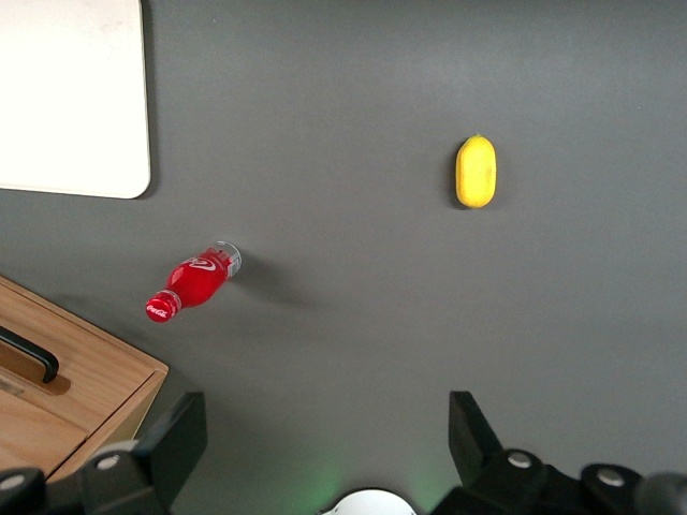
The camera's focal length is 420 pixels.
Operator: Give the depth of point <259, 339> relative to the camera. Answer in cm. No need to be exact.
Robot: 61 cm
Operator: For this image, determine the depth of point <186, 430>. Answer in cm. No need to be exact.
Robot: 12 cm
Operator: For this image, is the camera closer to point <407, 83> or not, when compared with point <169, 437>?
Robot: no
